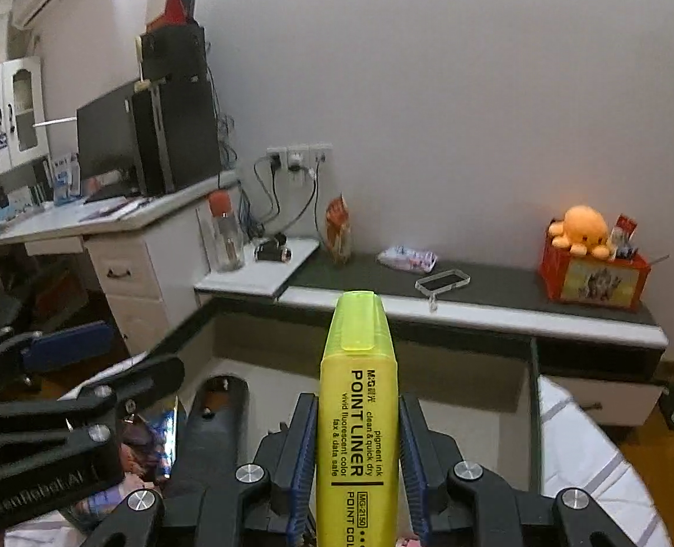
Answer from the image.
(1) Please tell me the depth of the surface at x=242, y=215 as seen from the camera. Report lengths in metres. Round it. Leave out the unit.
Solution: 1.34
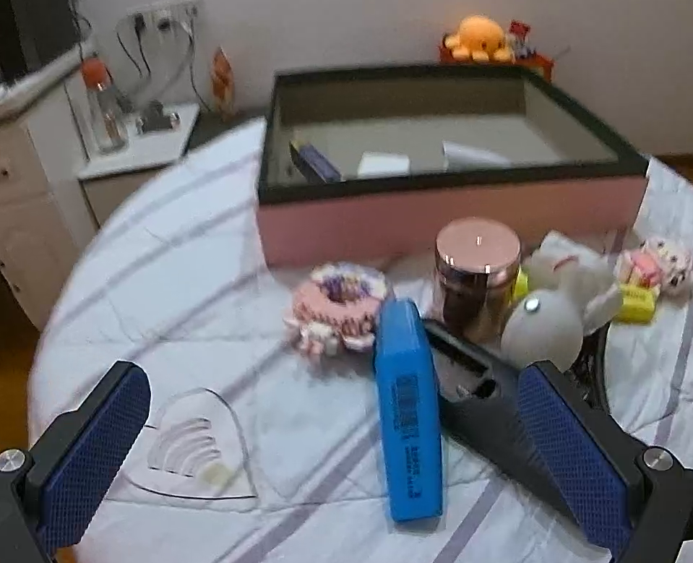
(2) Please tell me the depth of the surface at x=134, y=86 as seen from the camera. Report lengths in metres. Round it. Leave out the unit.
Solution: 1.21
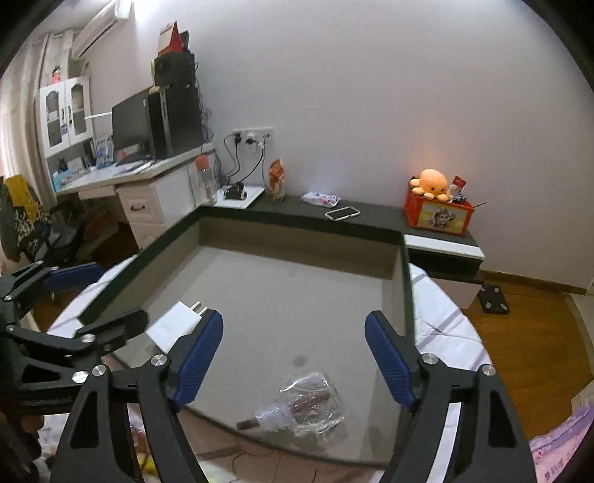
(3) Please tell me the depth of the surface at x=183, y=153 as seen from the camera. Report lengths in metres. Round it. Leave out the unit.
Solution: 0.97
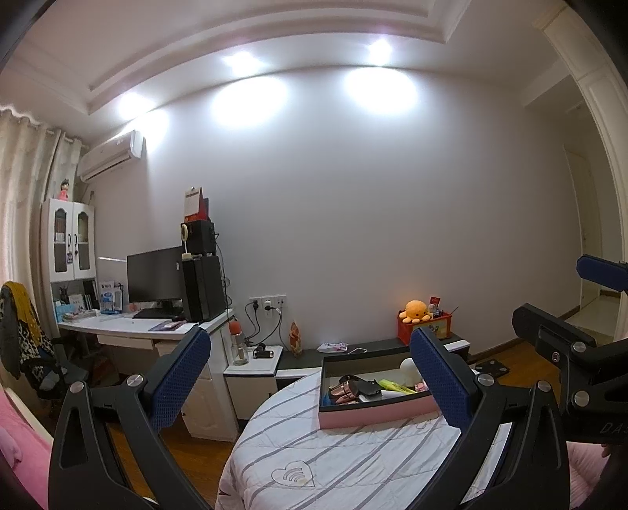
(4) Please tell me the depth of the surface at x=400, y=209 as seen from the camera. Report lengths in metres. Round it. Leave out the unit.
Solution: 1.54
